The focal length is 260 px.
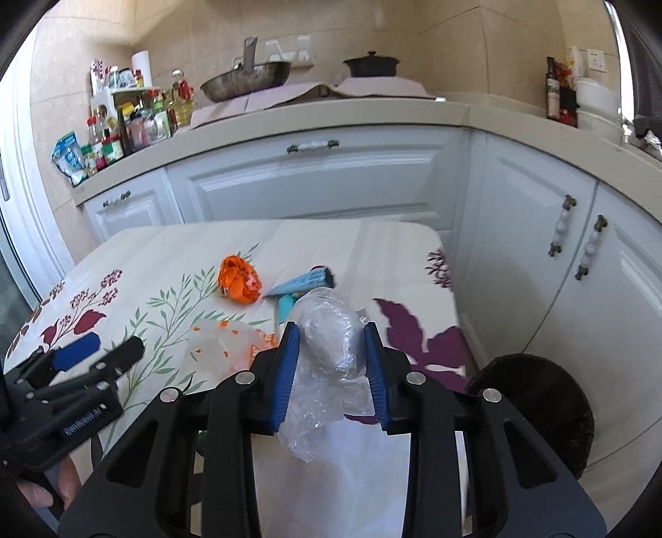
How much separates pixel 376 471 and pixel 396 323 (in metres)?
0.123

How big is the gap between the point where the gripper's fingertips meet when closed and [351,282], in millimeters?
132

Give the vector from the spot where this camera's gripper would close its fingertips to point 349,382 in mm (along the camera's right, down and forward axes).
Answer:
(7, 14, -26)

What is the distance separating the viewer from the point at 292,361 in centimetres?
9.6

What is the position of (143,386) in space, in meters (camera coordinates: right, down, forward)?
(-0.171, 0.108, 0.165)

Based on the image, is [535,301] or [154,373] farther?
[535,301]

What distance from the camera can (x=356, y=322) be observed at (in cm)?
11.5

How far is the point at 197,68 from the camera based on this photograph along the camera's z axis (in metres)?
0.753

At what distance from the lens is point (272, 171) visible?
1.881 ft

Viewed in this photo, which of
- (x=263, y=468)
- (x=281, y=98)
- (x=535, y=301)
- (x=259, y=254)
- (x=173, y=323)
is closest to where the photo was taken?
(x=263, y=468)

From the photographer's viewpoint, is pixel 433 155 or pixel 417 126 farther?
pixel 433 155

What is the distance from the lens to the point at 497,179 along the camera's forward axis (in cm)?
48.9

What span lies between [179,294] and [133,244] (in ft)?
0.953

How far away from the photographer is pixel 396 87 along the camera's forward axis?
1.902 feet

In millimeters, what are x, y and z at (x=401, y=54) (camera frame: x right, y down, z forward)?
(304, -934, 798)

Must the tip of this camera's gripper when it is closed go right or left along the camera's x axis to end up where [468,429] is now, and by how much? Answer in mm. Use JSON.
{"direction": "right", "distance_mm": 43}

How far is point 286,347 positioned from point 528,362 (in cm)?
43.2

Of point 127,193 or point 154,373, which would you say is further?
point 127,193

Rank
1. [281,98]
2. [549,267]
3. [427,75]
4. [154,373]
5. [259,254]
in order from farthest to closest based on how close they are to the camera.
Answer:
1. [427,75]
2. [281,98]
3. [549,267]
4. [259,254]
5. [154,373]

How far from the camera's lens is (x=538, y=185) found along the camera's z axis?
0.353 meters

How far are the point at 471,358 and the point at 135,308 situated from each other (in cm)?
88.6

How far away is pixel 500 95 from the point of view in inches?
20.09

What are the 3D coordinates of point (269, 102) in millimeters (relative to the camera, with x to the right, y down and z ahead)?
(-155, -402, 518)

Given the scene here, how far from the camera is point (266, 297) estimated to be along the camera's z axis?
25.3 centimetres

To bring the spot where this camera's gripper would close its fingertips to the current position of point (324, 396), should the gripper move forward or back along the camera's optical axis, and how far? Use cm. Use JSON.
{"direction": "back", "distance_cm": 2.6}

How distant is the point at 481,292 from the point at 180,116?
3.797 ft
